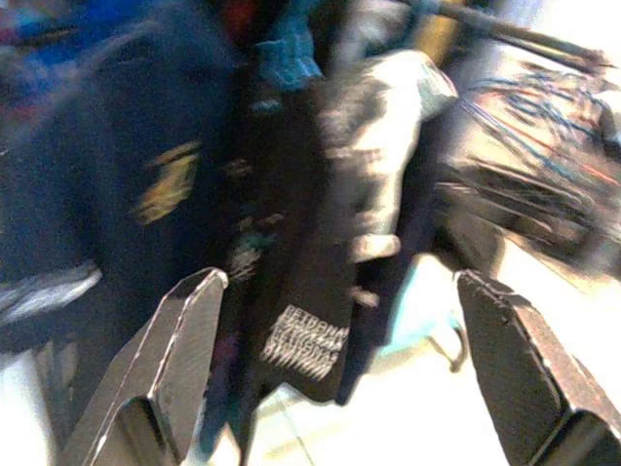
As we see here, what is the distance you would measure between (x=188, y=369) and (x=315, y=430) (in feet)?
3.085

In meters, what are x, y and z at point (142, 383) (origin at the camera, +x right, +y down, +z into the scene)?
(-0.029, 0.026, 0.069)

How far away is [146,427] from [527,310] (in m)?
0.079

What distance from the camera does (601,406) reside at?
6.6 cm

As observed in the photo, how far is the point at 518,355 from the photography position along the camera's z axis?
81 mm

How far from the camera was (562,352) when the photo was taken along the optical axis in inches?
2.99

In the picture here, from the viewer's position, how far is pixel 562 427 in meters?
0.069

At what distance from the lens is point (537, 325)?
8.1cm

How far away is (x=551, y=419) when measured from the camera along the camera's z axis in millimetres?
71

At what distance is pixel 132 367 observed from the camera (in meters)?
0.073

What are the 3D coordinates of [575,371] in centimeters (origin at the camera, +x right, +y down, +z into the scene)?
(4.8, 2.5, 7.2)

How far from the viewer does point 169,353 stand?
0.246 feet

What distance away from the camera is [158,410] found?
6.9 centimetres

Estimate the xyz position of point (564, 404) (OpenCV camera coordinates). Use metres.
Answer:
(0.043, 0.029, 0.067)

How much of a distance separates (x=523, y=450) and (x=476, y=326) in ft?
0.100

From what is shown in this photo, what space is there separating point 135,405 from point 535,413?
0.239 ft
